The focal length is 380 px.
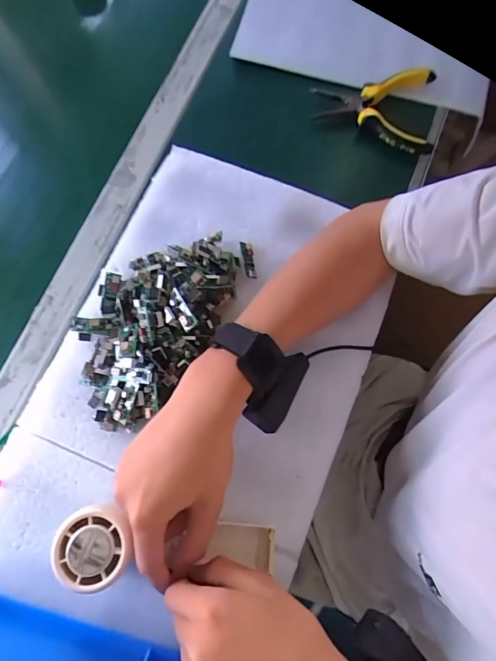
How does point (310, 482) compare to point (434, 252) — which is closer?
point (434, 252)

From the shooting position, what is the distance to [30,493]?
1.082 feet

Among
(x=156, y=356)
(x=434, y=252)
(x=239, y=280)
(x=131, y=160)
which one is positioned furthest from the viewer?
(x=131, y=160)

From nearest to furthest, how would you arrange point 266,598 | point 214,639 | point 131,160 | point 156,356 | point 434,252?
point 214,639 → point 266,598 → point 434,252 → point 156,356 → point 131,160

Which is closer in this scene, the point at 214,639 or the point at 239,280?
the point at 214,639

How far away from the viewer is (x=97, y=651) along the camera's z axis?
28.8cm

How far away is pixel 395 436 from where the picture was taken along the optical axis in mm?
459

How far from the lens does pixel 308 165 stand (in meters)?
0.622

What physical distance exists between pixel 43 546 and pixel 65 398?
0.124 meters

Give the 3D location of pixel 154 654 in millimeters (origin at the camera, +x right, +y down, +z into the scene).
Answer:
(-73, 254, 296)

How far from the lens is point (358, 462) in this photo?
456mm

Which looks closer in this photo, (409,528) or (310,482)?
(409,528)

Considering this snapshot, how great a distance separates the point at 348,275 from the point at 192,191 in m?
0.198

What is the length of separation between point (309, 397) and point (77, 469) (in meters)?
0.217

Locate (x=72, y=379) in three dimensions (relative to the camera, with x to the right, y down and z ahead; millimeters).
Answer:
(-163, 45, 351)

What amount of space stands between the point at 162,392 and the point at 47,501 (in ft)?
0.445

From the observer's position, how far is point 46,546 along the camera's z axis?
1.052ft

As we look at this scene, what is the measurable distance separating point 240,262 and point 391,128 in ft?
0.807

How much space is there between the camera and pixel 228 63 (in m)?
0.467

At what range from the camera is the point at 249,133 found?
55.9cm

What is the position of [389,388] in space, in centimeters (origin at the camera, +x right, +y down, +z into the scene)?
(18.0, 7.4, 48.0)

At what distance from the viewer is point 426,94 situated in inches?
17.81

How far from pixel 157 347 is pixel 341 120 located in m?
0.348
